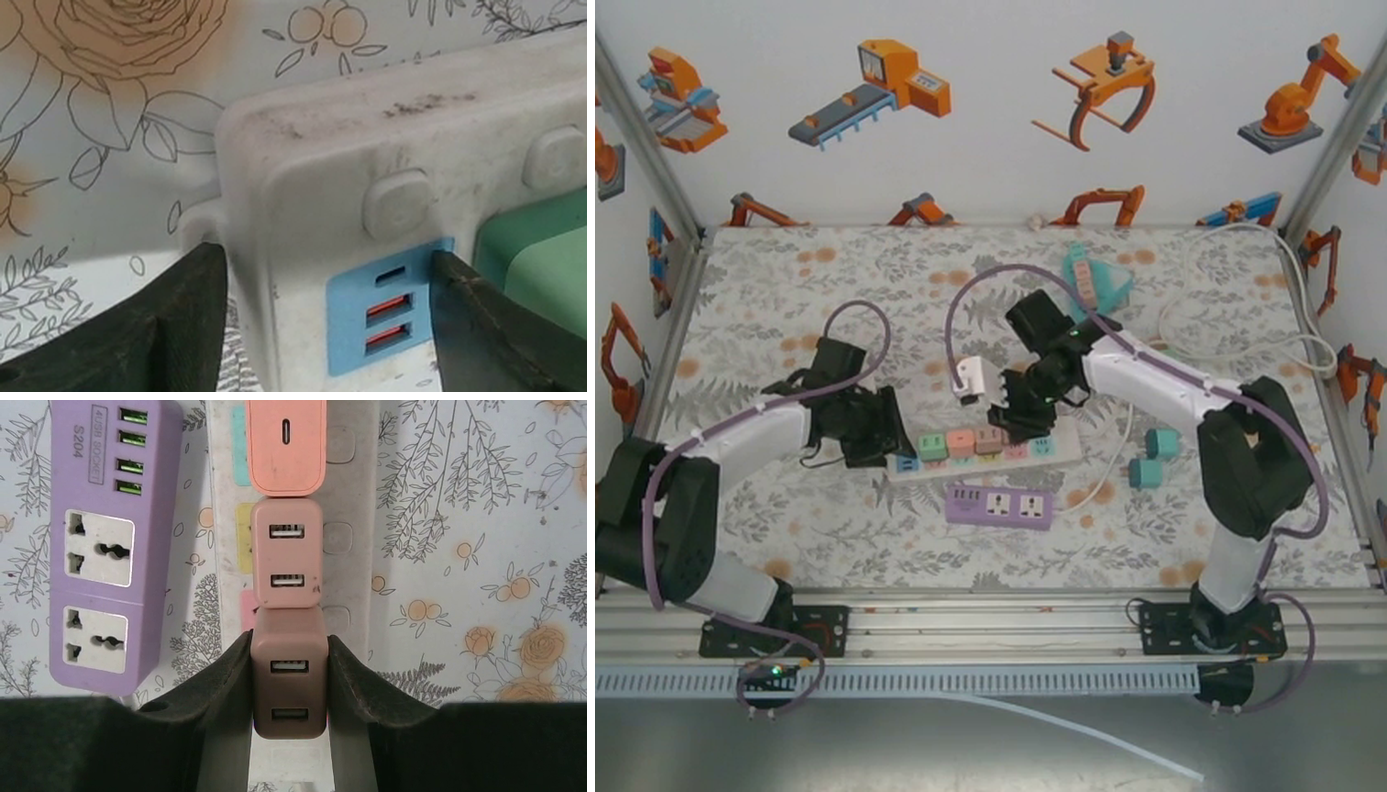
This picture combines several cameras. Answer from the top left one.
- Compute the lateral displacement of the white power strip at pixel (503, 123) from the center of the fingertips. Use cm.
- 3.8 cm right.
